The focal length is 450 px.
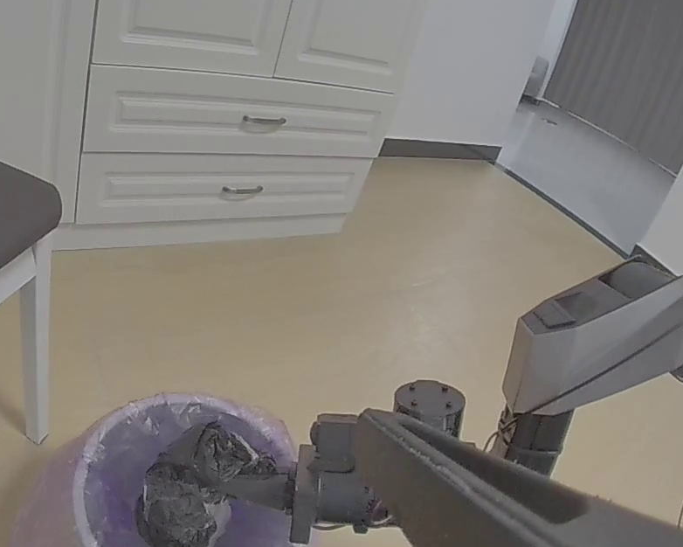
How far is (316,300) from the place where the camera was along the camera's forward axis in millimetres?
1120

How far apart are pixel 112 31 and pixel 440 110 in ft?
5.963

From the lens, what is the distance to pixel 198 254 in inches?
42.62

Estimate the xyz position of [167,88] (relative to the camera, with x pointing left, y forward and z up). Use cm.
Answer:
(31.6, 77.8, 35.6)

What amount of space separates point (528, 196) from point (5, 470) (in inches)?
99.84

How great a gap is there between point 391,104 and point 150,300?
786mm

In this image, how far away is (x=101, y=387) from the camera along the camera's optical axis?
690 mm

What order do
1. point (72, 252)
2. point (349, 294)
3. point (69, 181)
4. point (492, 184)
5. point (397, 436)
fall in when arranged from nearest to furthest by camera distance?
point (397, 436) < point (69, 181) < point (72, 252) < point (349, 294) < point (492, 184)

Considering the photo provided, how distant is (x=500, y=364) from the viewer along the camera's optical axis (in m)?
1.205

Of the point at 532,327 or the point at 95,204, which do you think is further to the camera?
the point at 95,204

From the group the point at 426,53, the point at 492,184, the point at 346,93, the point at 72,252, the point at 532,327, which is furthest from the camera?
the point at 492,184

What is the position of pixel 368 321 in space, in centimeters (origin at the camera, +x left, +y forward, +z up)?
(-6.5, 113.3, -11.4)

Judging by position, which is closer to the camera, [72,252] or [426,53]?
[72,252]

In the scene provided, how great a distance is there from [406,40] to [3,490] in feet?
4.053

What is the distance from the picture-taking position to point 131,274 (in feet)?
3.042

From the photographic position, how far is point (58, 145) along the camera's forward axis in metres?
0.713

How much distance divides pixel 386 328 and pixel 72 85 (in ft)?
2.876

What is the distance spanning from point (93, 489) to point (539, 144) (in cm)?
401.5

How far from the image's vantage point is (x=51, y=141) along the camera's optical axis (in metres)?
0.699

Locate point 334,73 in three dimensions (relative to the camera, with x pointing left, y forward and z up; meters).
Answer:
(-0.005, 1.010, 0.451)

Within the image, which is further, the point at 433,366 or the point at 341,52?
the point at 433,366

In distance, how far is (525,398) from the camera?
0.360 metres

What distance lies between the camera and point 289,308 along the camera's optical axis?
105.7 centimetres
